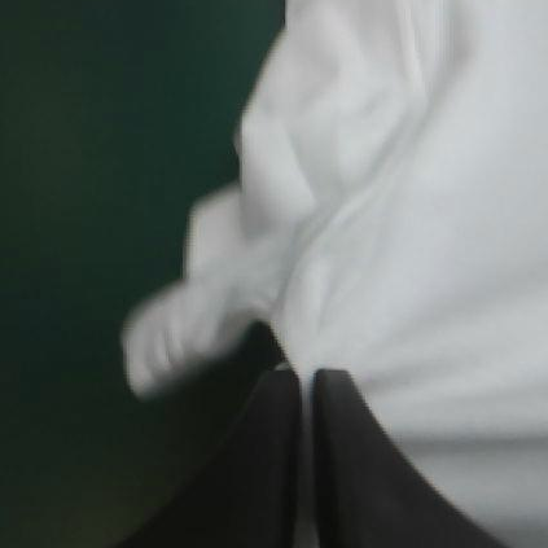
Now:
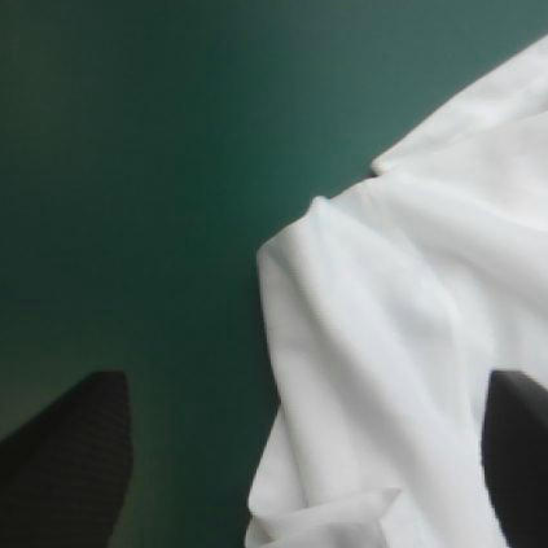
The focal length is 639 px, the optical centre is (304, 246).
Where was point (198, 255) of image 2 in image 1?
out of view
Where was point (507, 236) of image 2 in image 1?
out of view
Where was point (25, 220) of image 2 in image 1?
out of view
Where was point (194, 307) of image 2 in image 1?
out of view
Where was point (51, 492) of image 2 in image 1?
on the gripper
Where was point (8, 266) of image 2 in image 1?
out of view
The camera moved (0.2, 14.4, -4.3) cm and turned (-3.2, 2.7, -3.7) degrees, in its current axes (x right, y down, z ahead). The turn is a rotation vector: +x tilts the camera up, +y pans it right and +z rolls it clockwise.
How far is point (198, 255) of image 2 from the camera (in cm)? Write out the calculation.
Match in image 1: out of view, so can't triangulate
Depth by eye ≈ 27.9 cm
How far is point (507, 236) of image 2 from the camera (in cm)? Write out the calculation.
Match in image 1: out of view, so can't triangulate
Depth by eye ≈ 27.4 cm
